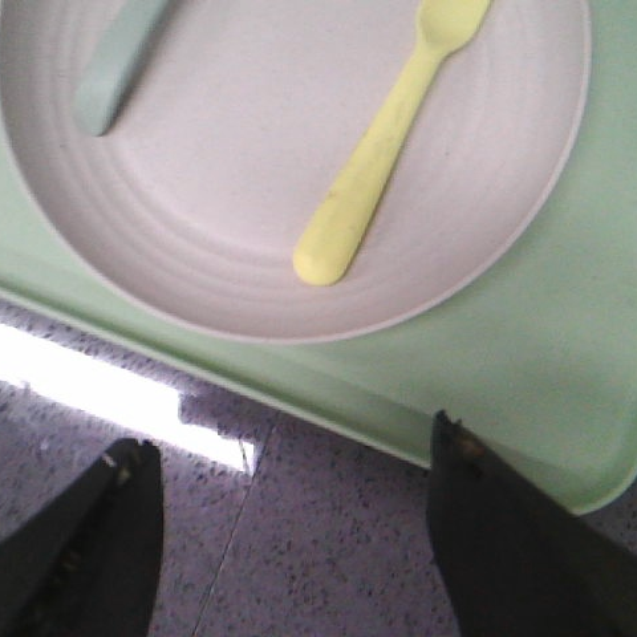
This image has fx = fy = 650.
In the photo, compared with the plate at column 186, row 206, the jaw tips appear lower.
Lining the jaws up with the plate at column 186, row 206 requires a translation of 4.2 cm left and 1.3 cm up.
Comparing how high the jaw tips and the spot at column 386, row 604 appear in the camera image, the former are higher.
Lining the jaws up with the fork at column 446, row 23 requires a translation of 6.5 cm right and 8.4 cm up.
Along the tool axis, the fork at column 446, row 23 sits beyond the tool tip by 19.7 cm.
